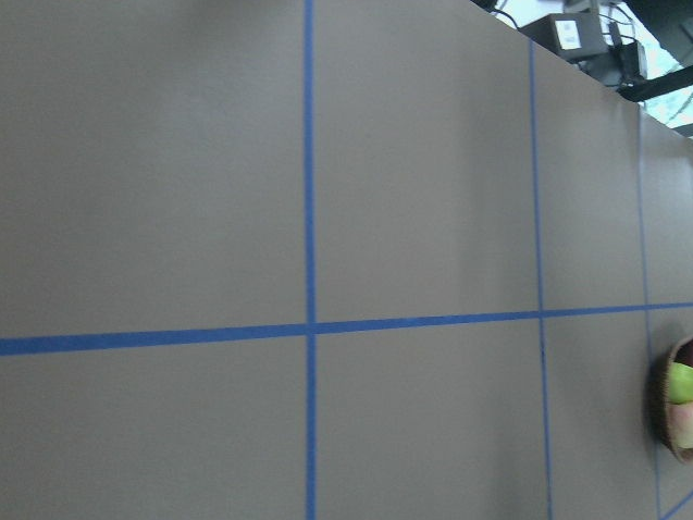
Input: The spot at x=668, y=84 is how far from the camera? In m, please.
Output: 1.052m
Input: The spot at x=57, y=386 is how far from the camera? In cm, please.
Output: 30.6cm
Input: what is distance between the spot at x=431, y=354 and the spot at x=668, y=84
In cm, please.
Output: 91.0cm
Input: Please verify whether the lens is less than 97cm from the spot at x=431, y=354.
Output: yes
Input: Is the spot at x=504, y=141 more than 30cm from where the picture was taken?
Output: yes
